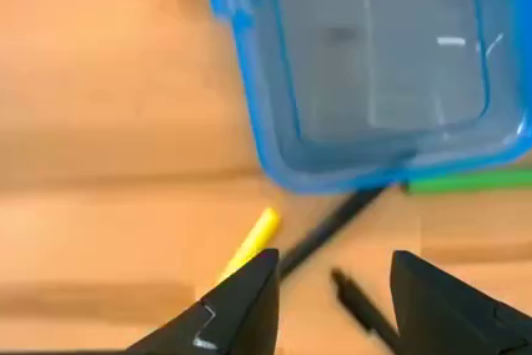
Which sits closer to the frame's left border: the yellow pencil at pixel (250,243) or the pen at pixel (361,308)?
the yellow pencil
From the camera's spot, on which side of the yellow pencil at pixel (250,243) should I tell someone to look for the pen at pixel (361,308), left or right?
right
